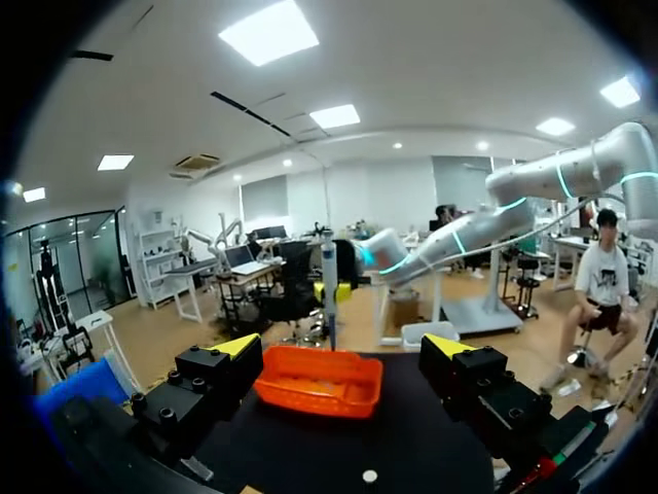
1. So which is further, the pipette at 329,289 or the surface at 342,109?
surface at 342,109
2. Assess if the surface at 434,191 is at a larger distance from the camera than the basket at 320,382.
Yes.
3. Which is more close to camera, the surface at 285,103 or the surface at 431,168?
surface at 285,103
